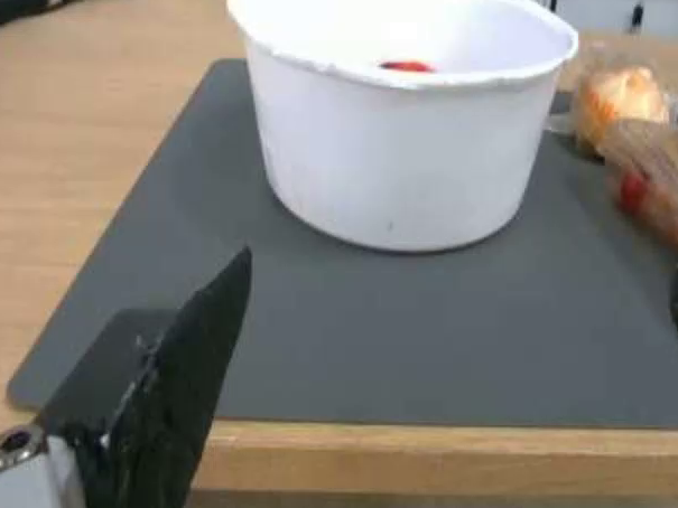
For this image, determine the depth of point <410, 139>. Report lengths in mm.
Looking through the camera, point <410, 139> is about 308 millimeters away.
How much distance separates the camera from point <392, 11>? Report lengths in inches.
Point <392, 11> sits 18.6 inches from the camera.
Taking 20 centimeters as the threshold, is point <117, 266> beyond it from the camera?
yes
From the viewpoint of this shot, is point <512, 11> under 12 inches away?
no
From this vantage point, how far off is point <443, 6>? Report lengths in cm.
The range from the camera to point <443, 6> is 45.8 centimeters.
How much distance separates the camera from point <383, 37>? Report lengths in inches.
Point <383, 37> is at a depth of 18.8 inches.
